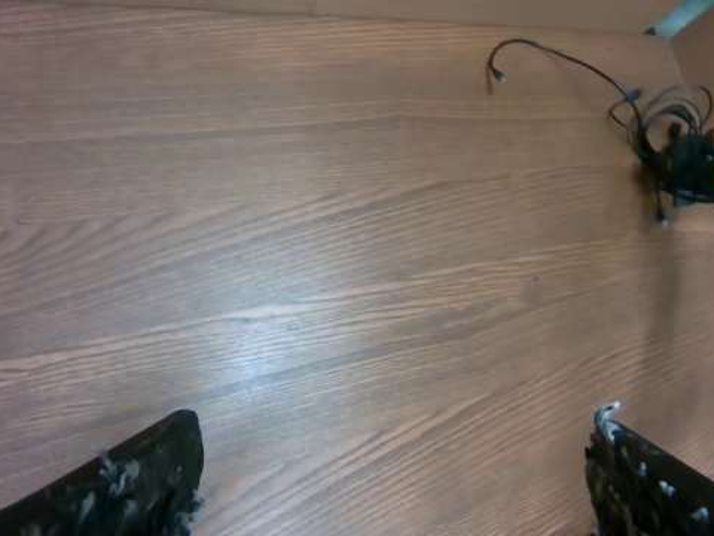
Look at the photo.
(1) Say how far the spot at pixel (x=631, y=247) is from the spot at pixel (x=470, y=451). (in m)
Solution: ~0.424 m
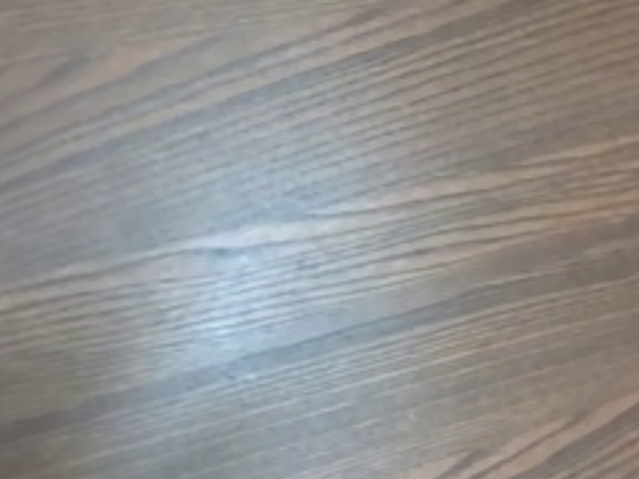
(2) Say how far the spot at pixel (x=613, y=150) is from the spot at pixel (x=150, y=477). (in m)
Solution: ~0.356 m
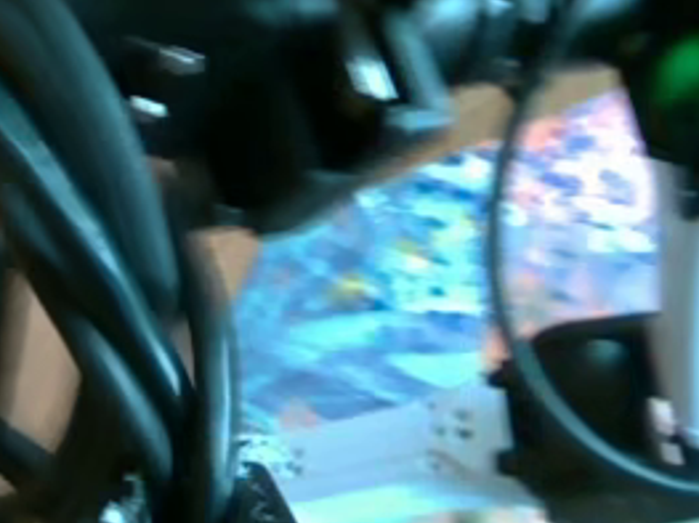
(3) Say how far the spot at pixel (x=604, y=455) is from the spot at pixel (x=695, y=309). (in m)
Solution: ~0.090 m
